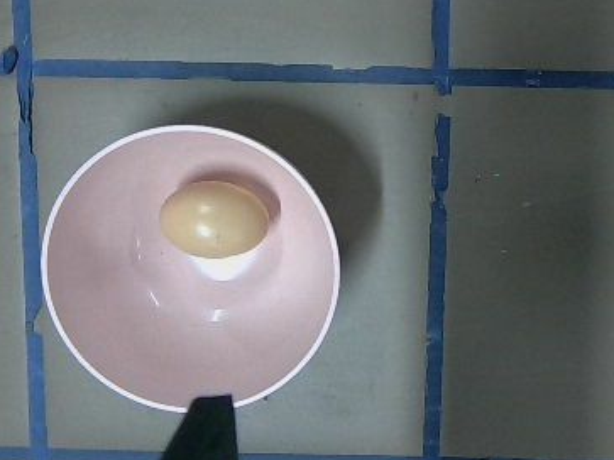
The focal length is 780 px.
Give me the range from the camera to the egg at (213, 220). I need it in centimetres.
roughly 42.1 centimetres

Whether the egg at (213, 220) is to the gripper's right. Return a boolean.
false

